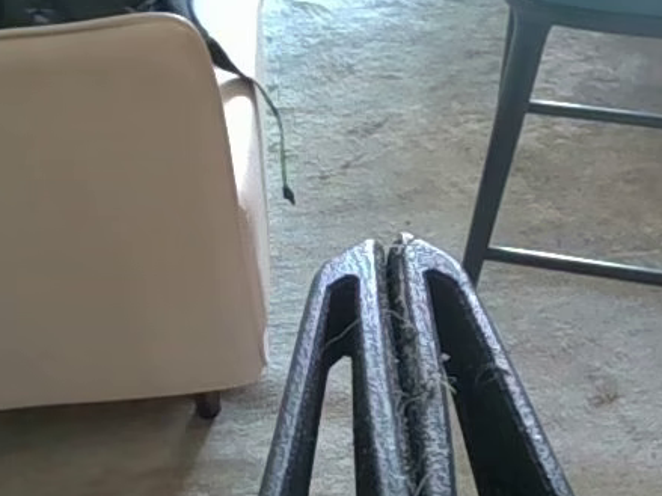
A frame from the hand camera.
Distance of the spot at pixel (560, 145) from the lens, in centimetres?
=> Approximately 170.1cm.
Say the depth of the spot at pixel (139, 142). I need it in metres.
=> I'd say 0.920m.
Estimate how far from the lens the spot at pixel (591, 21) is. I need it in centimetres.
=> Depth: 106.8cm.
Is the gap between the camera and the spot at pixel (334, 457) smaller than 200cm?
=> yes
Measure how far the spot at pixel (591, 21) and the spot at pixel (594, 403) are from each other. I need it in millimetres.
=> 535mm
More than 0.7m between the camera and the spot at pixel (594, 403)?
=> yes
